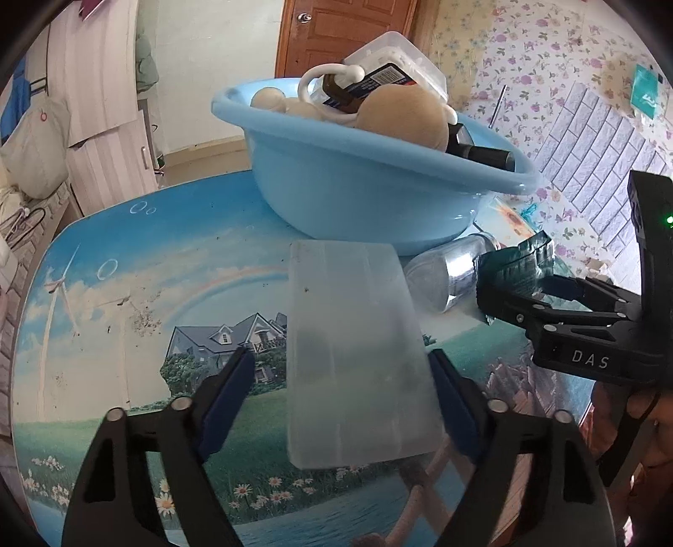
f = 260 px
the spot at pixel (x=503, y=304) depth value: 5 in
the spot at pixel (x=466, y=136) rearward offset from the spot at pixel (x=449, y=463): 2 in
the spot at pixel (x=503, y=304) to the spot at pixel (x=449, y=463) straight line: 4 in
the spot at pixel (x=430, y=115) z distance from camera: 3 in
depth at the spot at pixel (x=410, y=491): 3 in
sensor-to-spot at pixel (x=507, y=249) distance: 6 in
